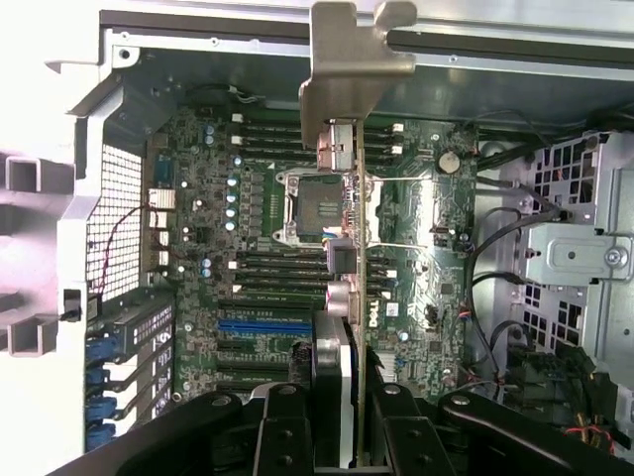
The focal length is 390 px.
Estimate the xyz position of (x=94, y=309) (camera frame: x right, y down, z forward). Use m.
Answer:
(-0.137, 0.042, 0.239)

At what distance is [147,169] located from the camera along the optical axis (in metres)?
0.34

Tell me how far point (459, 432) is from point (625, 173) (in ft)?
1.01

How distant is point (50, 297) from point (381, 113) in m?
0.37

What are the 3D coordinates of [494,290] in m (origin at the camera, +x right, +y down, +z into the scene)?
(0.184, 0.049, 0.399)

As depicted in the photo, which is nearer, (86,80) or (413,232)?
(86,80)

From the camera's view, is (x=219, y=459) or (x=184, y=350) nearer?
(x=219, y=459)

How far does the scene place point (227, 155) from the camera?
0.37 meters

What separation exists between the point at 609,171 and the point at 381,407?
310 mm

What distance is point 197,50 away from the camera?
0.22 m

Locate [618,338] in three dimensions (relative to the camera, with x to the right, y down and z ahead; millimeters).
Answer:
(241, 77, 308)

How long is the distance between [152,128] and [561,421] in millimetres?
405

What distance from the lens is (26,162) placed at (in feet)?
1.11

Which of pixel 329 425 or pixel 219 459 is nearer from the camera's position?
pixel 219 459

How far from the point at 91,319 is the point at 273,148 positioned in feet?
0.70

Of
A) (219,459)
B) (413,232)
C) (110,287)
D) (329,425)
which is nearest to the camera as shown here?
(219,459)

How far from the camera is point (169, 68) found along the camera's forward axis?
0.861ft

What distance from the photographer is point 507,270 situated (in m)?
0.40

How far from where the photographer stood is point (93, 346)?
0.25 meters

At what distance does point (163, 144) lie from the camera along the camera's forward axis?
1.132 feet

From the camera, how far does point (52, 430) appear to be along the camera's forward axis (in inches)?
15.61

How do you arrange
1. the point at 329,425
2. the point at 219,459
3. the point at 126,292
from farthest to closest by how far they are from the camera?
the point at 126,292
the point at 329,425
the point at 219,459

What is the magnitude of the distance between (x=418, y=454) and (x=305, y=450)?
2.2 cm
